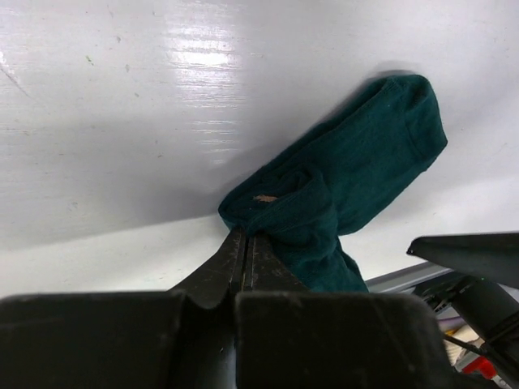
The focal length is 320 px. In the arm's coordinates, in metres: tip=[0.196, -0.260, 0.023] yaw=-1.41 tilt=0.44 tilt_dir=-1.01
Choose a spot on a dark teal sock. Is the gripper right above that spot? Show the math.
Dark teal sock: at (305, 198)
Spot straight below the gripper: (237, 211)
Gap right in the picture ≈ 0.023 m
Gap up in the picture ≈ 0.021 m
Picture right, in the arm's axes = (cos(yaw), sin(yaw)) = (cos(-1.41), sin(-1.41)) = (0.160, -0.987)
Picture up, in the arm's axes = (-sin(yaw), cos(yaw)) = (0.987, 0.160)
Move = gap right × picture right + gap up × picture up = 0.023 × (0.160, -0.987) + 0.021 × (0.987, 0.160) = (0.024, -0.019) m
Goal = tip + move = (0.196, -0.260) + (0.024, -0.019) = (0.220, -0.279) m
Length of the move = √(0.024² + (-0.019)²) = 0.031 m
Lined up (within 0.02 m)? 0.031 ≥ 0.02, so no
